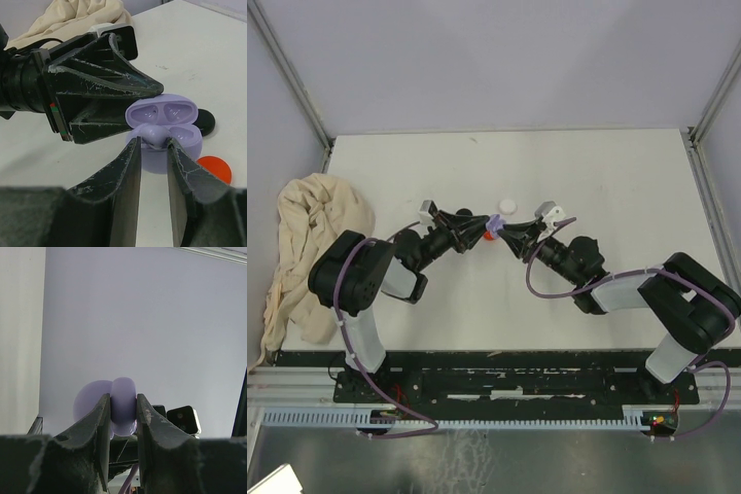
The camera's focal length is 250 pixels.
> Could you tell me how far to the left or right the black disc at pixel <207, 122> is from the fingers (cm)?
right 7.4 cm
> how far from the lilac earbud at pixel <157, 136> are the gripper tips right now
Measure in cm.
about 0.5 cm
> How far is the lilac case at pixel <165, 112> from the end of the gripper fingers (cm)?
about 2.5 cm
